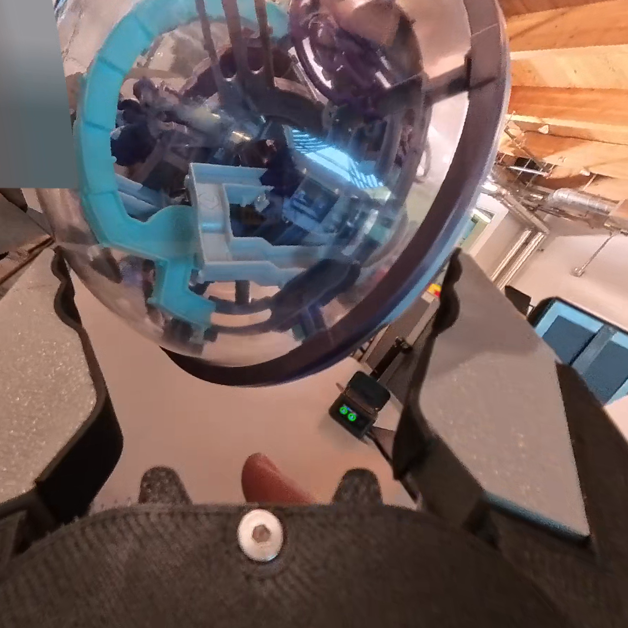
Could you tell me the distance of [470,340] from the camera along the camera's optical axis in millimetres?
94

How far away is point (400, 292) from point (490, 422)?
31 millimetres

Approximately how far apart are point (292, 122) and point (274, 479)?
0.32 metres

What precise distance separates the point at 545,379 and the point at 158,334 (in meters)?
0.09

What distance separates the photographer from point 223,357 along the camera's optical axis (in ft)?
0.36

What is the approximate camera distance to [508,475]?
0.07m

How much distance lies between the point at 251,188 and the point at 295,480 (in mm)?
524

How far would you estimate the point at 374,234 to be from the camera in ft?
0.31

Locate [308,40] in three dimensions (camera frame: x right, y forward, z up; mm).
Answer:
(-2, 90, 69)

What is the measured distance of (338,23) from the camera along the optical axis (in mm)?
90

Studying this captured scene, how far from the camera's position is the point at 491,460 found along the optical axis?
71mm

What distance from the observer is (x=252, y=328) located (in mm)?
103

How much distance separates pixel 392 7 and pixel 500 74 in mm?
31

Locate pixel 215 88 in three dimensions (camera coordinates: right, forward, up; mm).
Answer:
(-25, 90, 58)

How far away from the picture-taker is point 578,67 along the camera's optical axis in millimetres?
4137

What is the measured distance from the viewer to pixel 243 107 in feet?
0.30

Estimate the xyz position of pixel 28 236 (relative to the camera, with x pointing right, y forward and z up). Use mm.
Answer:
(-214, 253, 59)

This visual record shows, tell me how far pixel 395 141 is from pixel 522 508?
0.247ft
